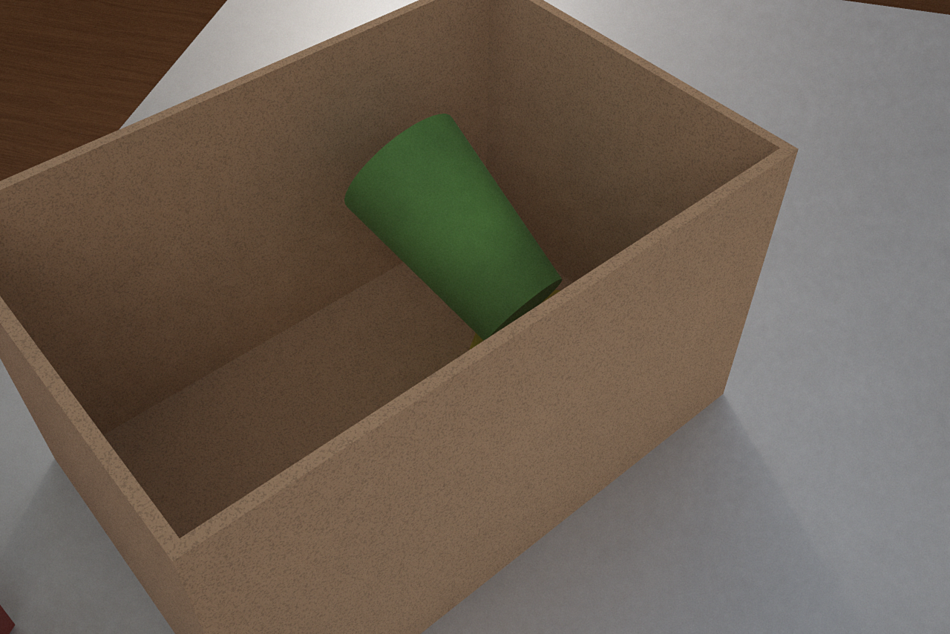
How much distance separates the camera from the cup at pixel (453, 225)? No need to be exact.
=> Roughly 18 in
Of the point at (145, 180) and the point at (396, 283), is the latter farther from the camera? Answer yes or no.
=> Yes
Which is nearer in depth, the point at (326, 420) or the point at (545, 487)?
=> The point at (545, 487)
Tell me how far into the scene the point at (195, 342) sits, measured from the camera. No need to be exact.
=> Roughly 21 in
Camera-to-point at (76, 382) range? No need to be exact.
=> Roughly 19 in
Report the depth value at the point at (614, 250). No need to be exact.
=> Roughly 22 in
What distance is there between the point at (614, 250) and the cup at pixel (453, 225)? No need to be exact.
=> Roughly 5 in
